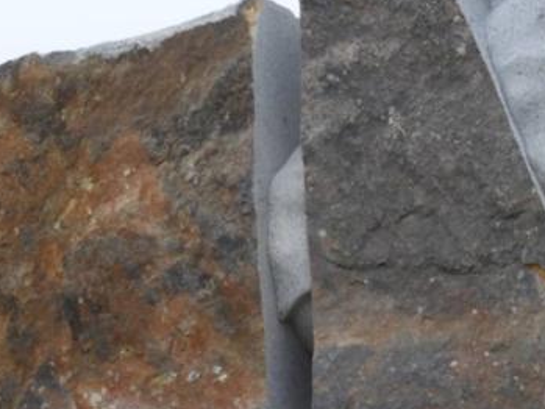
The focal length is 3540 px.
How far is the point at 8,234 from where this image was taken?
12915 mm

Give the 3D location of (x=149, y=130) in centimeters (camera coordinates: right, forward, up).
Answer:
(-43, 1223, 26)

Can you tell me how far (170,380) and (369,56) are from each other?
4.81ft

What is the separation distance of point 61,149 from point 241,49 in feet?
3.71

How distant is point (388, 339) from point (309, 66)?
43.8 inches

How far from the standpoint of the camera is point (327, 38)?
11174 mm

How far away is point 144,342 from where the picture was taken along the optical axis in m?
11.9

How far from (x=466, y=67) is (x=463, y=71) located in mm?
15

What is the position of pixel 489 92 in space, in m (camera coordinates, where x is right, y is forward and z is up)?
(0.64, 10.40, 0.33)

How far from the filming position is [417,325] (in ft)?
34.3

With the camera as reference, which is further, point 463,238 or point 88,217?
point 88,217

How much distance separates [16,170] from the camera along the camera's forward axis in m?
12.9

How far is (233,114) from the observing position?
464 inches

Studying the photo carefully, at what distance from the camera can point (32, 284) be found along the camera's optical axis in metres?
12.7

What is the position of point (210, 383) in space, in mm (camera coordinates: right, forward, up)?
(-204, 11568, -584)

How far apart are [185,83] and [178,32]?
0.22 metres

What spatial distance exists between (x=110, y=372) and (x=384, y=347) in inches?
70.6

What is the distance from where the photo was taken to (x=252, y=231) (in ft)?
37.9

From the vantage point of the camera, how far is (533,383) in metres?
9.91

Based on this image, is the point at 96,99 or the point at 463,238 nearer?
the point at 463,238
